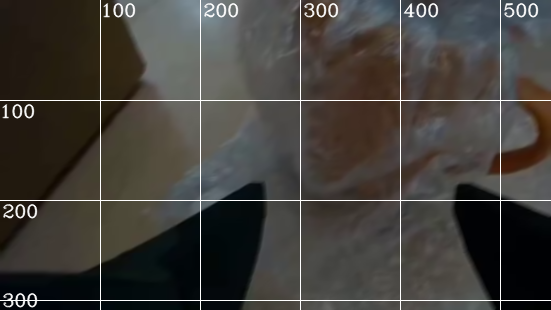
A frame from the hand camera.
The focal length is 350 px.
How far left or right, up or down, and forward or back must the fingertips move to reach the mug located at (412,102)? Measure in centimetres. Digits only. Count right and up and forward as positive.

[1.8, 2.6, 1.7]

